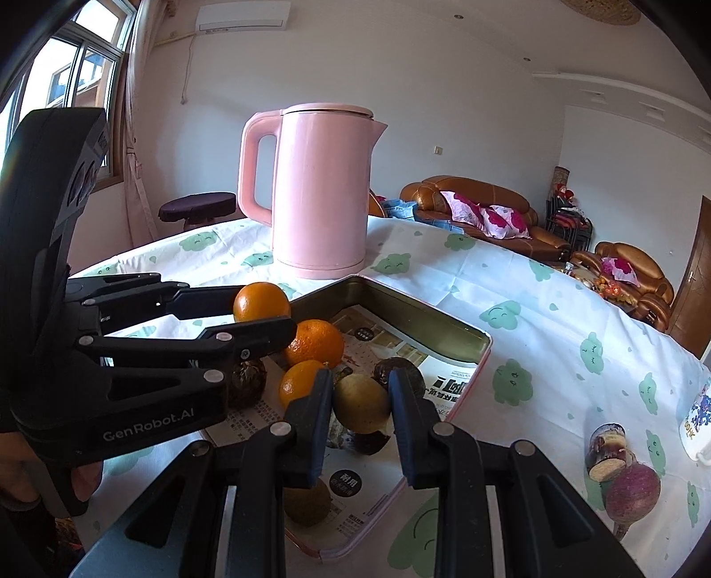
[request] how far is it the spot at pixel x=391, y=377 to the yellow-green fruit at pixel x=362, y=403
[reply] approx 1.9 cm
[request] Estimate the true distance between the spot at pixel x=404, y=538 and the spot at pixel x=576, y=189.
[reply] It's about 475.8 cm.
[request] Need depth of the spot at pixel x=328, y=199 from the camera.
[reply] I'd estimate 31.6 cm.
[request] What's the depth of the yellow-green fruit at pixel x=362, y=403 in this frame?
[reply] Roughly 10.5 cm from the viewpoint.
